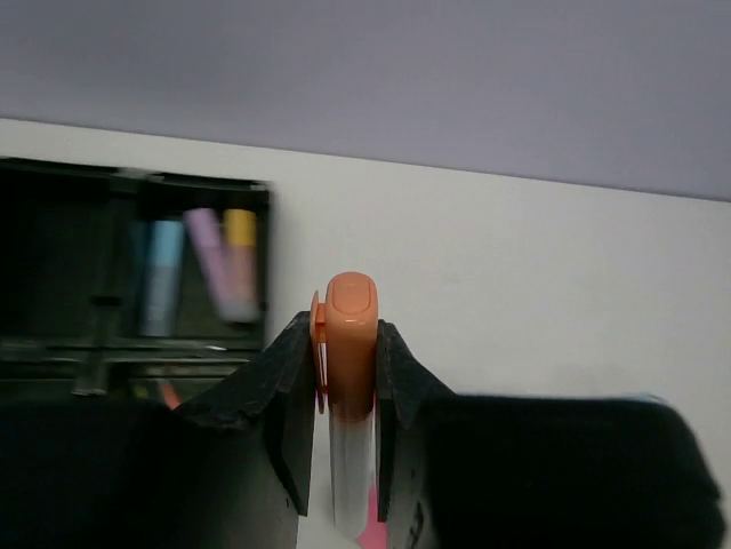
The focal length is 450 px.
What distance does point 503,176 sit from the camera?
0.563 m

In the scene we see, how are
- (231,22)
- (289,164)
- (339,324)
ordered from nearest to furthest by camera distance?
(339,324) < (231,22) < (289,164)

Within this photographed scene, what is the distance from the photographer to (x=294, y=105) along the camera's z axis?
1.436 ft

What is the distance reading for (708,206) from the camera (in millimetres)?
640

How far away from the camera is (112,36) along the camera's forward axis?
35.4 centimetres

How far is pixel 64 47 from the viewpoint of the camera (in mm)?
361

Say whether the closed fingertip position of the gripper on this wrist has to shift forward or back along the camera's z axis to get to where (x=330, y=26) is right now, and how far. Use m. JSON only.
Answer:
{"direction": "forward", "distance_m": 0.204}

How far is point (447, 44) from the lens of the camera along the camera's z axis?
14.76 inches

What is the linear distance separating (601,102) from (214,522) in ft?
1.682

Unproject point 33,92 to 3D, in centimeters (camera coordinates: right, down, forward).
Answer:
(-30.4, -17.1, 40.6)

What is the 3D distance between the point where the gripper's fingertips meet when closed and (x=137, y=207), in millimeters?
285

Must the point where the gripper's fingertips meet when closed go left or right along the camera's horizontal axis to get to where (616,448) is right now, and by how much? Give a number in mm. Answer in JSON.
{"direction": "right", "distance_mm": 24}

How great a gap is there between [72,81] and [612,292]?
61.3 cm

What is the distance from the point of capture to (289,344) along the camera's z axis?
0.376 feet

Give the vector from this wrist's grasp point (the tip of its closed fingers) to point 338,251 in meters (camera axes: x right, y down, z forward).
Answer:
(-0.022, -0.046, 0.322)

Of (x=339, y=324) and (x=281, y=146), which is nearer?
(x=339, y=324)

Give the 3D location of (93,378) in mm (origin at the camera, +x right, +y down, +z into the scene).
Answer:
(-187, 68, 306)

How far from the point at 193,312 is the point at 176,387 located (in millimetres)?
68

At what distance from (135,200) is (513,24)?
33.5 centimetres

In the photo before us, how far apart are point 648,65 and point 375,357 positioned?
17.02 inches

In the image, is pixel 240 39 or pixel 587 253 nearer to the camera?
pixel 240 39

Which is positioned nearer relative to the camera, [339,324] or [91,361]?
[339,324]

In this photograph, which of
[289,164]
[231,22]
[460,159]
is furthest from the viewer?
[460,159]

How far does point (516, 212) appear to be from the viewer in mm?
548

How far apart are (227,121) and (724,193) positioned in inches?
26.92

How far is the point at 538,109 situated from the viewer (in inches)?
17.90

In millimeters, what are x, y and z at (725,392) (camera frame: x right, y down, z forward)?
(434, 137, 534)
